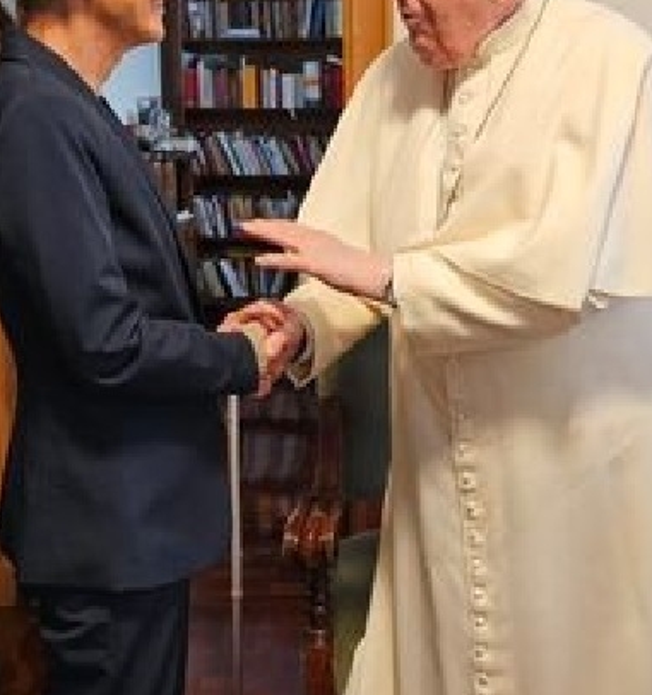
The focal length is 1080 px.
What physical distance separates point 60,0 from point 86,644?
2.77 ft

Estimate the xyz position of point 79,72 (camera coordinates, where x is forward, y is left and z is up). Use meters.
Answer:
(1.39, 0.32, 0.36)

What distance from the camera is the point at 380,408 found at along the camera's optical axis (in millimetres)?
1958

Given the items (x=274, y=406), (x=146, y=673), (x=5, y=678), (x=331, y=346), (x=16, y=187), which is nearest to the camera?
(x=16, y=187)

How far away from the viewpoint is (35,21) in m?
1.37

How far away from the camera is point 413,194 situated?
1.56 m

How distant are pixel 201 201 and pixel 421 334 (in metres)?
4.66

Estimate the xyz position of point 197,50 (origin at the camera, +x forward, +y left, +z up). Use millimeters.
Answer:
(5883, 706, 1633)

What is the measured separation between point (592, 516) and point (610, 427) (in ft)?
0.43

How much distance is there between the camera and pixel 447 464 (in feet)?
5.16

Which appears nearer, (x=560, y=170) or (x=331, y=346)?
(x=560, y=170)

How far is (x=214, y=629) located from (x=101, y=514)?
57.1 inches

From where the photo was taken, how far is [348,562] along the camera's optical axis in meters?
1.95

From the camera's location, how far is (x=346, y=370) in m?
1.98

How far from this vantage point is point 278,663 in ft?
8.57

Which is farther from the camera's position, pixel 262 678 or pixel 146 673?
pixel 262 678

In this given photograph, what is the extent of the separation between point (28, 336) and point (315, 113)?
471 centimetres

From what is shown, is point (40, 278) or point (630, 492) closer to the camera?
point (40, 278)

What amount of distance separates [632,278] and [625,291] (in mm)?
21

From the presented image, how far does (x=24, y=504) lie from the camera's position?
4.71 ft

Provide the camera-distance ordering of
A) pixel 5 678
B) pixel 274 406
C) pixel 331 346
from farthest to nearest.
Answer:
pixel 274 406, pixel 5 678, pixel 331 346

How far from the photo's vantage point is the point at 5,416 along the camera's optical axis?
2.72 m

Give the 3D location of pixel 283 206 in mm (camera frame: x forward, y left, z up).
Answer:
(6019, 239, 791)
